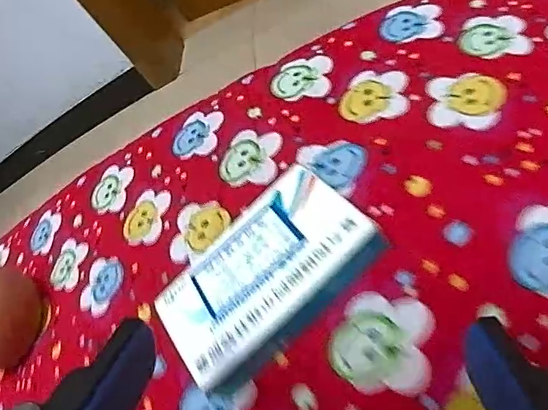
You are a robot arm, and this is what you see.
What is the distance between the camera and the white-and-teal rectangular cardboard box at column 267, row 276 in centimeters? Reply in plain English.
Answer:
Relative to the camera, the white-and-teal rectangular cardboard box at column 267, row 276 sits at a depth of 16.5 centimeters.
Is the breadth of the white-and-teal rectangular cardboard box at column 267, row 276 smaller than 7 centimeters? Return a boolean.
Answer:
true
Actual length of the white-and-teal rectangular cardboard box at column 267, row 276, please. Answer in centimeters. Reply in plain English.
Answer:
The overall length of the white-and-teal rectangular cardboard box at column 267, row 276 works out to 8.8 centimeters.
